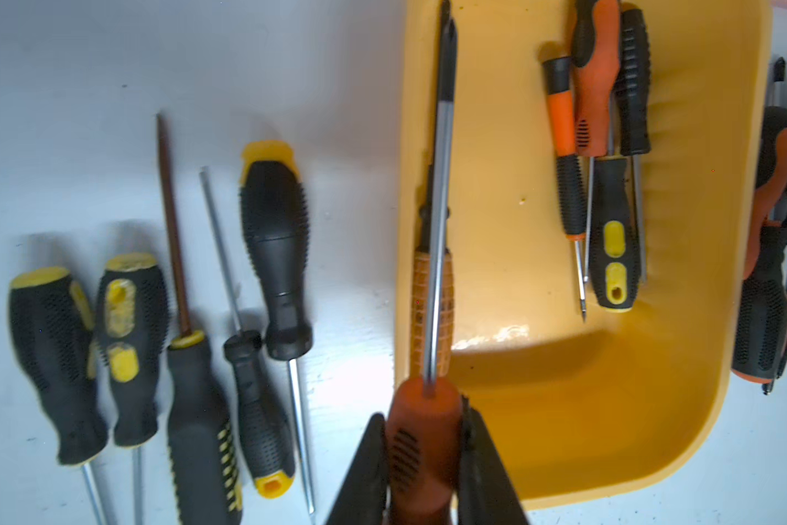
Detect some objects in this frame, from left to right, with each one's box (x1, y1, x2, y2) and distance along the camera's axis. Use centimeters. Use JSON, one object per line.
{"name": "black screwdriver", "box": [200, 168, 295, 499], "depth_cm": 17.7}
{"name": "black screwdriver", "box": [614, 8, 651, 282], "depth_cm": 19.9}

